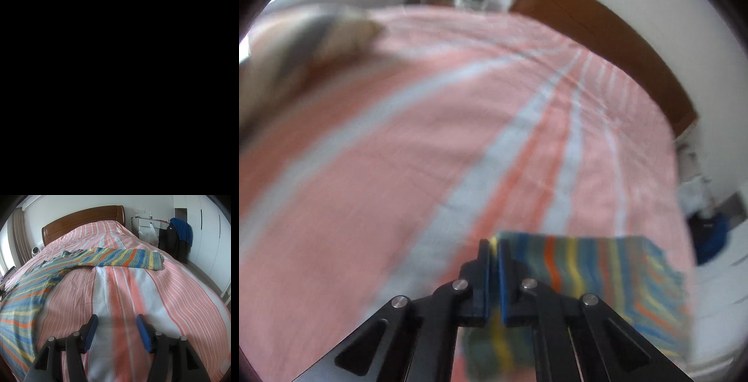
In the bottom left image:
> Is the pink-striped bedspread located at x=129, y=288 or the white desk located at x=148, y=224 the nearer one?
pink-striped bedspread
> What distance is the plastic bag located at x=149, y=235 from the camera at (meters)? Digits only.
1.156
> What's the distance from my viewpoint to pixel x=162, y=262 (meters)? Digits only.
0.187
